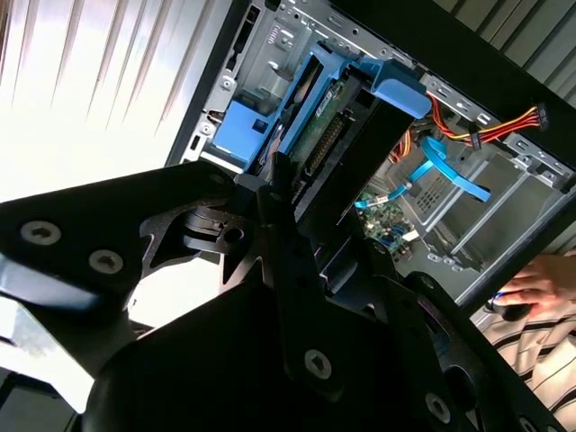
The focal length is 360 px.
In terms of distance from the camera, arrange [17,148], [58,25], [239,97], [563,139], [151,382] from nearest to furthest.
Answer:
[151,382], [239,97], [563,139], [58,25], [17,148]

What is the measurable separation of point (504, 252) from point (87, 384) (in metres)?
0.393

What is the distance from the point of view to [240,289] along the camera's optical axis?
0.274 feet

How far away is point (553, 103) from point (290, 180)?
0.257m

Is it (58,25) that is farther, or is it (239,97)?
(58,25)

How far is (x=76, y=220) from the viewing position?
0.075m

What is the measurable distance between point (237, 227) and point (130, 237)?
3.8 centimetres

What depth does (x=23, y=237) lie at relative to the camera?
2.60 inches

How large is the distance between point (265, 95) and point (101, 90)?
25.4 centimetres

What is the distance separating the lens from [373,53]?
0.827ft

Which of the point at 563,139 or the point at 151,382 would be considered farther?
the point at 563,139

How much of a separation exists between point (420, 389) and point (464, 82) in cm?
25.6

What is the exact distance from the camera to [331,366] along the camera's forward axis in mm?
68

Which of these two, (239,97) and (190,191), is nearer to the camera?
(190,191)

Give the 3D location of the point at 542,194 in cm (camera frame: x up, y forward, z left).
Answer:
(2.0, 36.1, -26.2)

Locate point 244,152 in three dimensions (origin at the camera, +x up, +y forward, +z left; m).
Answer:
(0.049, 0.282, 0.034)

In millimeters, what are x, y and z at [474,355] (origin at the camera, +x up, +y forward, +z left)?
(-39, 97, -52)

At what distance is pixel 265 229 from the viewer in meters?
0.102

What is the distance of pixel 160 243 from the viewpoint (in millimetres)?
102

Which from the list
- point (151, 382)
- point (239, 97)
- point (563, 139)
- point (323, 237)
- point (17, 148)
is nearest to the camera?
point (151, 382)

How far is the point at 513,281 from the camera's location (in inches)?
22.16

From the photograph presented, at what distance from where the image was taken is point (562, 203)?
32.8 centimetres

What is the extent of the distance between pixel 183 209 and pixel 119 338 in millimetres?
37
